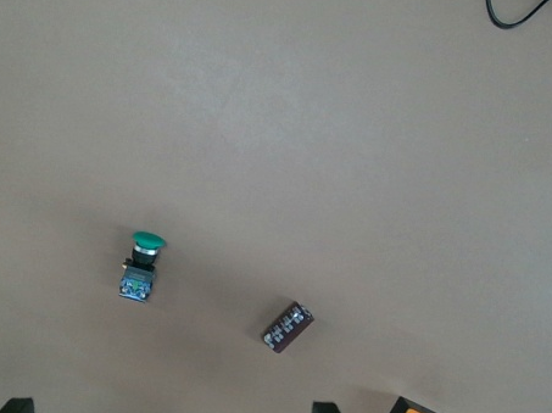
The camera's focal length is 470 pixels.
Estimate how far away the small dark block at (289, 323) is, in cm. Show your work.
Actual size ≈ 6.4 cm
Endpoints: (268, 345), (306, 308)
Size in pixels = √((306 - 268)² + (345 - 308)²) = 53 px
Distance = focal length · actual size / size in pixels = 470 · 6.4 / 53 = 56.8 cm
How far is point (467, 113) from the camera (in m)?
0.542
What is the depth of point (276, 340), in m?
0.571
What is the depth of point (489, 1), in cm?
52.0
